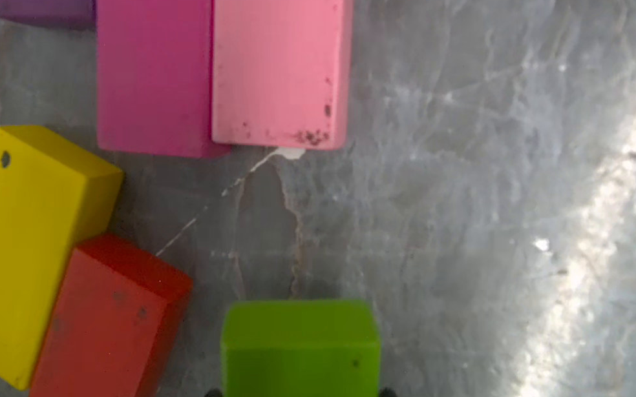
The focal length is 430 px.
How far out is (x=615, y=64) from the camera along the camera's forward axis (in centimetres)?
9.1

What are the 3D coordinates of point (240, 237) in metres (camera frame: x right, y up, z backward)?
(-0.021, -0.009, -0.113)

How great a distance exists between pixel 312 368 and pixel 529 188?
0.059 m

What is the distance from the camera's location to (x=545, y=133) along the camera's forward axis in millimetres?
96

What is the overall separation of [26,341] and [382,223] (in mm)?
98

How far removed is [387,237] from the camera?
106mm

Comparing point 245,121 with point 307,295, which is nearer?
point 245,121

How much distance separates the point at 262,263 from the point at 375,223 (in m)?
0.031

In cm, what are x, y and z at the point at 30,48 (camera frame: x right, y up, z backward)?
(-8.1, 4.0, -11.5)

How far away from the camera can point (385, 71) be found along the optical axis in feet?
0.327

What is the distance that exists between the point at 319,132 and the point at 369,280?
0.039 m

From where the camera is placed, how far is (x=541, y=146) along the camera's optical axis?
97 millimetres

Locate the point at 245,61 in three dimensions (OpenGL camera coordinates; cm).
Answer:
(-1.6, 2.8, -9.0)

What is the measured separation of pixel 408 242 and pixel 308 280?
0.027 m

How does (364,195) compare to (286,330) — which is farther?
(364,195)

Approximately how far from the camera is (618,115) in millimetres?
93

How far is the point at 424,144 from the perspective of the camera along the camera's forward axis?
10.1 cm

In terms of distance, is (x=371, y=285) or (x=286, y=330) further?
(x=371, y=285)

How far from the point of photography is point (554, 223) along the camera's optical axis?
0.099 meters

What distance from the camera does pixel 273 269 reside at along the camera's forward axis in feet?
0.370

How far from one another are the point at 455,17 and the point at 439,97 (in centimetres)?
1.7
